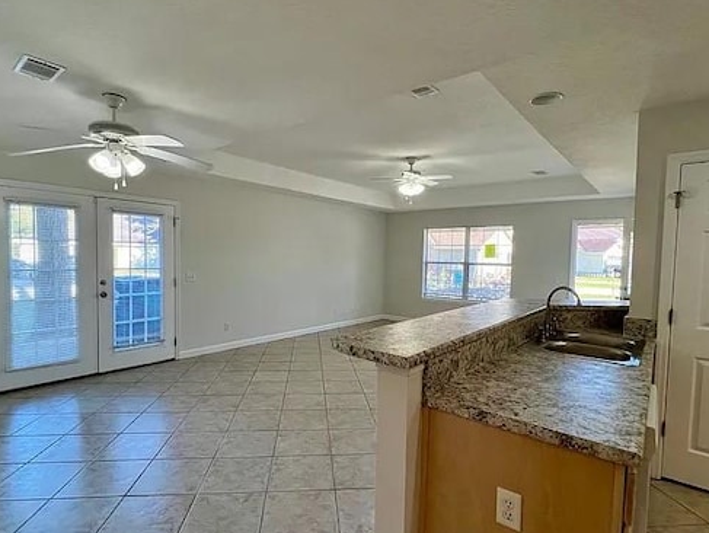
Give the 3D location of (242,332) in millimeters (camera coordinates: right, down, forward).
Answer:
(-1686, 997, 6083)

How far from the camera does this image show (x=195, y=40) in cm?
191

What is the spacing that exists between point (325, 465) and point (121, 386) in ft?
8.74

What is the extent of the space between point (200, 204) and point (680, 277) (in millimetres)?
5005

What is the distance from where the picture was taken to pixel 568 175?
237 inches

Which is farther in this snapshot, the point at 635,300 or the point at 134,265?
the point at 134,265

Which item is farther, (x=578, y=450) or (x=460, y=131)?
(x=460, y=131)

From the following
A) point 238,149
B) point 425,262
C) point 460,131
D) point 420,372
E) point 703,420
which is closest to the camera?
point 420,372

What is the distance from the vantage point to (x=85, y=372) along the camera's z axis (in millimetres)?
4401

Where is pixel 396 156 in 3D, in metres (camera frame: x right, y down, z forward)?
(0.48, -1.26, 4.80)

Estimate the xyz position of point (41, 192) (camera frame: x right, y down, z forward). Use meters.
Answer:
(-3.14, -0.73, 4.02)

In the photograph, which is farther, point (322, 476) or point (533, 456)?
point (322, 476)

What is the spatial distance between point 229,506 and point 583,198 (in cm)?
627

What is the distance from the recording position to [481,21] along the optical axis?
173 centimetres

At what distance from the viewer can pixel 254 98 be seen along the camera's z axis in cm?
262

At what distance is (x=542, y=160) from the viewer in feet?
16.7

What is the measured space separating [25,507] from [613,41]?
3772 millimetres

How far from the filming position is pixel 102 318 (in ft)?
14.8

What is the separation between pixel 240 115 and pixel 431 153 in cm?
241

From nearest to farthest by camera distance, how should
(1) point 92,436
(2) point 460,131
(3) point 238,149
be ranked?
1. (1) point 92,436
2. (2) point 460,131
3. (3) point 238,149

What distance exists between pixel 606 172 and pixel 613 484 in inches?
168

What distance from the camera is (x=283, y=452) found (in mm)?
2881

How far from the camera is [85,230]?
4334 mm
